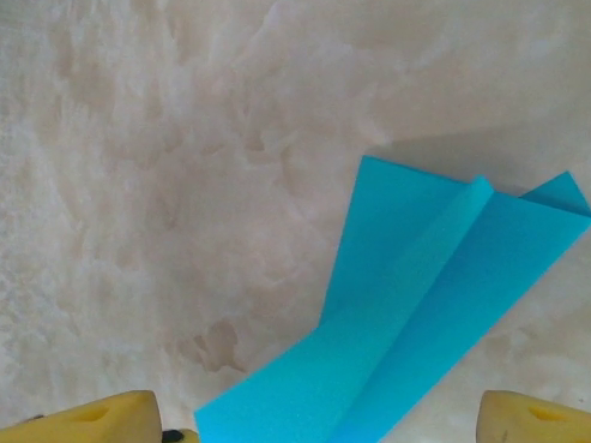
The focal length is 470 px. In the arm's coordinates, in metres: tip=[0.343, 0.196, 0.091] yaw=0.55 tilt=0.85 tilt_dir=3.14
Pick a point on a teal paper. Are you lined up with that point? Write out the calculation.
Teal paper: pixel (440, 252)
Spot straight below the gripper: (483, 342)
Gap right in the image: about -0.008 m
Gap up in the image: about 0.027 m
Image right, in the arm's axes = (cos(yaw), sin(yaw)) = (cos(0.55), sin(0.55)) = (0.853, 0.523)
Image up, in the arm's axes = (-sin(yaw), cos(yaw)) = (-0.523, 0.853)
Move = gap right * image right + gap up * image up = -0.008 * (0.853, 0.523) + 0.027 * (-0.523, 0.853) = (-0.021, 0.019) m
New position = tip + move = (0.343, 0.196) + (-0.021, 0.019) = (0.322, 0.215) m
Distance to move = sqrt((-0.021)^2 + 0.019^2) = 0.028 m
Lined up (within 0.02 m)? 0.028 >= 0.02, so no
